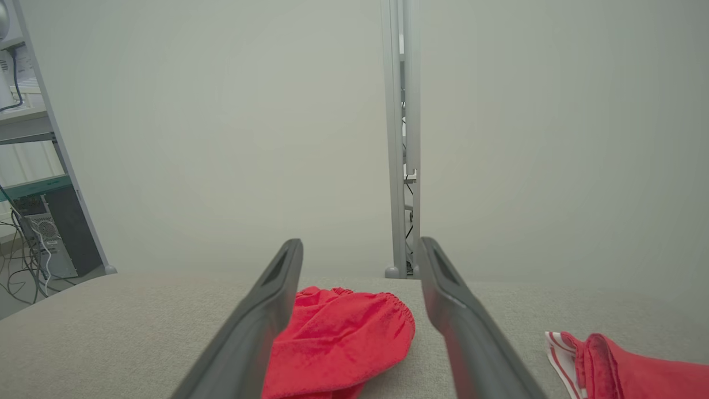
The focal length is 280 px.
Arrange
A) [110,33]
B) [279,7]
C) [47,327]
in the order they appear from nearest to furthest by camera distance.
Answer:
1. [47,327]
2. [279,7]
3. [110,33]

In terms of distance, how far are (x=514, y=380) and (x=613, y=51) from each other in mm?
753

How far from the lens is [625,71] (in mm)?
539

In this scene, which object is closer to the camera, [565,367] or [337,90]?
[565,367]

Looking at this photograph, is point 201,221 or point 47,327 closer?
point 47,327

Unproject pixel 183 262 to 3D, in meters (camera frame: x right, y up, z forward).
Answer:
(-0.534, -0.199, 0.885)

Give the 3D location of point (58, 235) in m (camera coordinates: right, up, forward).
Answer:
(-1.155, -0.139, 1.064)

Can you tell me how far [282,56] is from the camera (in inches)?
26.24

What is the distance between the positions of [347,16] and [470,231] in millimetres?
572

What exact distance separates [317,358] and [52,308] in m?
0.526

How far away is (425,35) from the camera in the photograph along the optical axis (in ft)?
1.984

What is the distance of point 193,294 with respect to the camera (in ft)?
1.501

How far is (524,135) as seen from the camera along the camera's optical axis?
61.3cm

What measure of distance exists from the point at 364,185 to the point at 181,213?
21.88 inches

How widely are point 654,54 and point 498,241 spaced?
484mm

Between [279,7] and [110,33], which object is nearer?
[279,7]

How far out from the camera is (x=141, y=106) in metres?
0.758

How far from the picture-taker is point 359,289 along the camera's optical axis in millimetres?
442

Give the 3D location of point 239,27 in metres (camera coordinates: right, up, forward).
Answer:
(-0.273, 0.406, 0.661)

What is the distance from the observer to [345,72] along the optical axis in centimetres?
65.2

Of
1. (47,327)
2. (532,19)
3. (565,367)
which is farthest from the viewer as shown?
(532,19)

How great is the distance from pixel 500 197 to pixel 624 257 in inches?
12.25

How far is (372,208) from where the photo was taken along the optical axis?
2.389 feet
